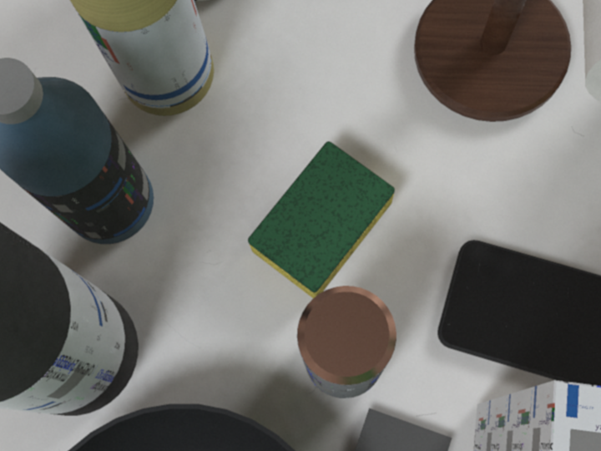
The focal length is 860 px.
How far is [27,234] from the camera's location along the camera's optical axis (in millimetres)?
612

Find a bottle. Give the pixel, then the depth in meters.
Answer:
(63, 151), 0.461 meters

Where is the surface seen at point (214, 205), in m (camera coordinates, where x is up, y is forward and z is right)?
(0.015, 0.612, -0.062)

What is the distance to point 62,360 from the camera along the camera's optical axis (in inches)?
17.34

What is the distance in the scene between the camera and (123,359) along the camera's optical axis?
1.809 feet

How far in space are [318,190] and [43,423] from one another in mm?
243

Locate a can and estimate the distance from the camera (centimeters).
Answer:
(345, 340), 45.0 centimeters

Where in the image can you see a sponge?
(321, 219)

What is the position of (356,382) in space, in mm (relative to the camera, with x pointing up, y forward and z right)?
(-82, 448, 30)

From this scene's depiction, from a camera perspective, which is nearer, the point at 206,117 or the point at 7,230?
the point at 7,230

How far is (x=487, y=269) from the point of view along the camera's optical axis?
1.916 ft

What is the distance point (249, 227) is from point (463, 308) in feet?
0.523

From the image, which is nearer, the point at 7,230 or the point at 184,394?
the point at 7,230

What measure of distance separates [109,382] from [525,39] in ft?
1.231

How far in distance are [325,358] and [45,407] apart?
0.170 meters

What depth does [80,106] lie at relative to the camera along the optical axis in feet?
1.535

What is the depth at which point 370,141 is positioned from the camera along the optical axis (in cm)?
61.9

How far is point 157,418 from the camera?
52.8 cm

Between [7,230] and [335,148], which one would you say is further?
[335,148]

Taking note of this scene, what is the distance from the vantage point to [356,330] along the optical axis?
1.481 feet
